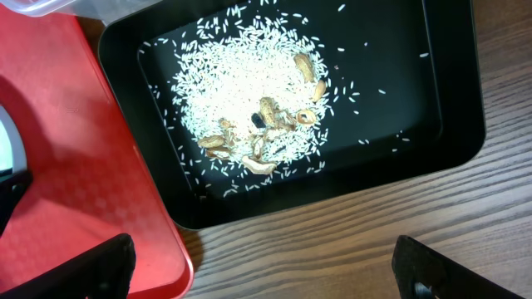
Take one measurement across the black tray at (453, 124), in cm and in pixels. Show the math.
Real size: about 27.2 cm
Edge pixels: (129, 126), (476, 47)
Size in the image = sqrt((476 - 129)^2 + (126 - 47)^2) = 356 px
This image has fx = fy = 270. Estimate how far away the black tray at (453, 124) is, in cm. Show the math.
Depth = focal length * real size / size in the image = 270 * 27.2 / 356 = 20.6 cm
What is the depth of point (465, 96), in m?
0.21
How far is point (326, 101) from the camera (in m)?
0.24
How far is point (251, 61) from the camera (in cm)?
23.6
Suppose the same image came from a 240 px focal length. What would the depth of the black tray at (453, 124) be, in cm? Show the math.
Depth = focal length * real size / size in the image = 240 * 27.2 / 356 = 18.3 cm
